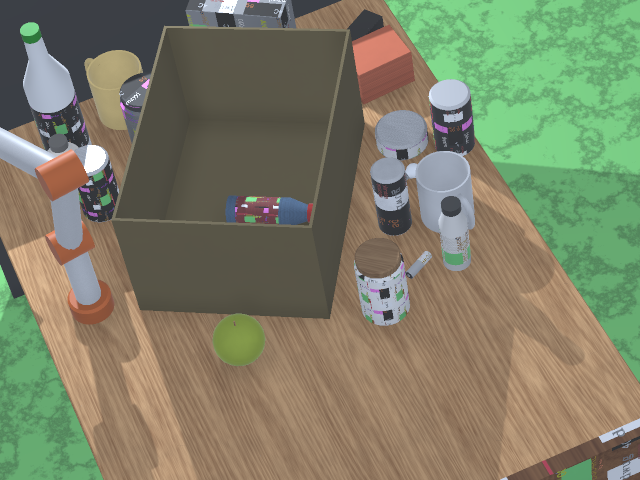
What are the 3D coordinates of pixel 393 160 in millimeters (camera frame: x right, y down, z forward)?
(112, -121, 3086)

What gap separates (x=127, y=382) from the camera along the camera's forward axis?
305.1 centimetres

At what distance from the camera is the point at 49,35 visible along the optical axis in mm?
3629

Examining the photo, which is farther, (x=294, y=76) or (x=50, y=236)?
(x=294, y=76)

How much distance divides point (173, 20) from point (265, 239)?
89.6cm

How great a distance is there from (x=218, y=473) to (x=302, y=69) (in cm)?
69.5

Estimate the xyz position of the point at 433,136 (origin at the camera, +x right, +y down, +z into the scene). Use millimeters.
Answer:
(183, -167, 3252)

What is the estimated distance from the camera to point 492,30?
4394 millimetres

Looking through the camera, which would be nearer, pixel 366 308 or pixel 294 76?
pixel 366 308

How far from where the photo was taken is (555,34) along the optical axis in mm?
4363

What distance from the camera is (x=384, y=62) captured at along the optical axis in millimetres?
3307

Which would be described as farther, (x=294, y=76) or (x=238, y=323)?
(x=294, y=76)

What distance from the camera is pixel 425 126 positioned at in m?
3.257

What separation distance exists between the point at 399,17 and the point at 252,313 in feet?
4.955

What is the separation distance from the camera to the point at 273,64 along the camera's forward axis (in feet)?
10.616

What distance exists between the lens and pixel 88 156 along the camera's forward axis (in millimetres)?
3186

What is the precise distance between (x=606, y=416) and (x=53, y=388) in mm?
1384
